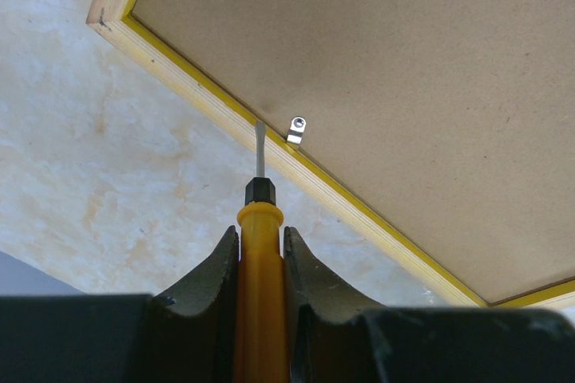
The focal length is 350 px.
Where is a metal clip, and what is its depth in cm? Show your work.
Location: (295, 131)
Opposite edges: (292, 144), (301, 117)
Apparent size = sqrt((301 - 292)**2 + (144 - 117)**2) = 28 px
Real size ~ 1.7 cm
Depth = focal length * real size / apparent size = 350 * 1.7 / 28 = 21.2 cm
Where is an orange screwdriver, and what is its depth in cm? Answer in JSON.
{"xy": [261, 227], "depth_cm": 13.0}
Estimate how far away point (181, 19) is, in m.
0.172
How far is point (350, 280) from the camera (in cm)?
28.7
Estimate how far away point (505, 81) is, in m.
0.159
